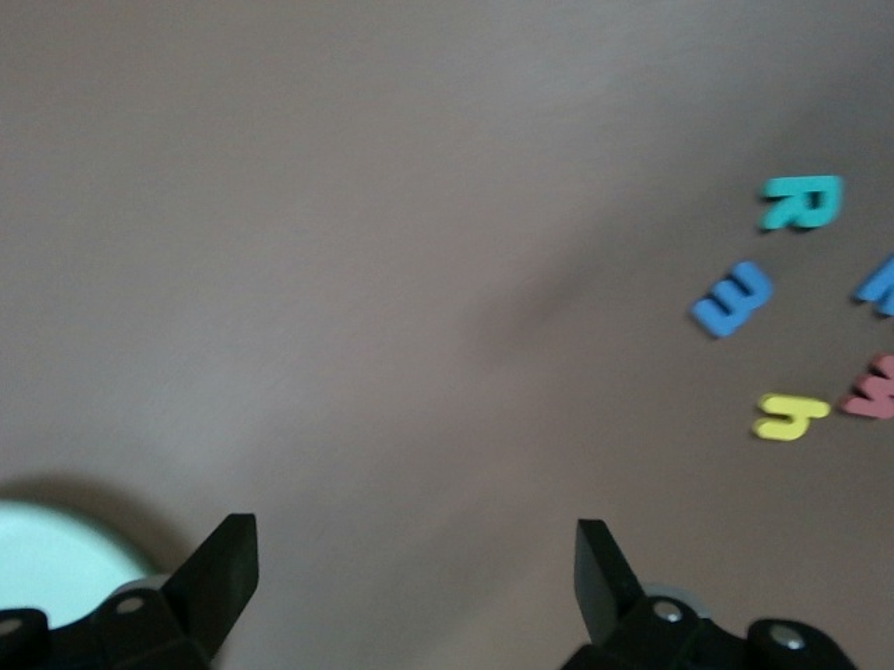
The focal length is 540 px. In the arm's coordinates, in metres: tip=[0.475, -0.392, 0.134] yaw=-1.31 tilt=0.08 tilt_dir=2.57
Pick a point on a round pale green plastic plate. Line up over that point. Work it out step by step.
Round pale green plastic plate: pixel (63, 564)
Where the gripper would land: (448, 415)
Offset right in the picture ≈ -0.238 m
Offset up in the picture ≈ -0.095 m
Picture right, in the arm's axes = (cos(yaw), sin(yaw)) = (cos(-1.31), sin(-1.31)) = (0.258, -0.966)
Picture up, in the arm's axes = (-sin(yaw), cos(yaw)) = (0.966, 0.258)
Move = offset right · picture right + offset up · picture up = -0.238 · (0.258, -0.966) + (-0.095) · (0.966, 0.258) = (-0.153, 0.205) m
New position = tip + move = (0.475, -0.392) + (-0.153, 0.205) = (0.322, -0.187) m
Length of the move = √((-0.153)² + 0.205²) = 0.256 m
Lined up to begin with (within 0.02 m)? 0.256 ≥ 0.02, so no
